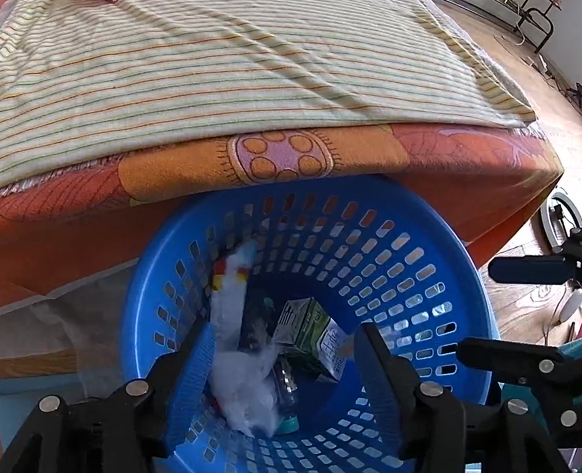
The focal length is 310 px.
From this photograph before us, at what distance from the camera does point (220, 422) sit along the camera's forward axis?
272 millimetres

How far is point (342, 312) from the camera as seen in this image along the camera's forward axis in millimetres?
389

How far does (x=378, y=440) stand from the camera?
0.731 ft

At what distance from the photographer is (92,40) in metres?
0.157

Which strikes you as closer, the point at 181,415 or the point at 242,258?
the point at 181,415

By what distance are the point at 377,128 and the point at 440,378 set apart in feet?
0.663

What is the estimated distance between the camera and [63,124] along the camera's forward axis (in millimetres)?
129

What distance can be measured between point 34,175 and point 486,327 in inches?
12.04

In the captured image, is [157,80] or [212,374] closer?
[157,80]

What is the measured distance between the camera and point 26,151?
0.383ft

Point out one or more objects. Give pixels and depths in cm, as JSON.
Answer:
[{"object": "white plastic bag", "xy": [242, 392], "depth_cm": 30.2}, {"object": "striped cloth", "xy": [204, 46], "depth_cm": 17.3}, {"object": "blue perforated basket", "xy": [458, 284], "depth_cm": 22.2}, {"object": "green-white carton", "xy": [306, 328], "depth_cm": 33.6}, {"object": "orange-print tube", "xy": [232, 273], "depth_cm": 29.5}]

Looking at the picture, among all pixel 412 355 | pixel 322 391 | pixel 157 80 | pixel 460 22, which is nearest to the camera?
pixel 157 80

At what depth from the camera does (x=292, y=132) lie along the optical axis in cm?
16.3

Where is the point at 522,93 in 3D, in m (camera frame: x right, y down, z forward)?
(0.301, -0.189, 0.290)

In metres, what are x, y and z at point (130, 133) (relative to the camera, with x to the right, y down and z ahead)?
(-0.081, -0.053, 0.137)

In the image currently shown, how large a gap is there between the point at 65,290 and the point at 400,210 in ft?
1.071

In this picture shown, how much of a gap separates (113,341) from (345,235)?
0.340 m

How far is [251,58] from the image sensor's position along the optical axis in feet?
0.580
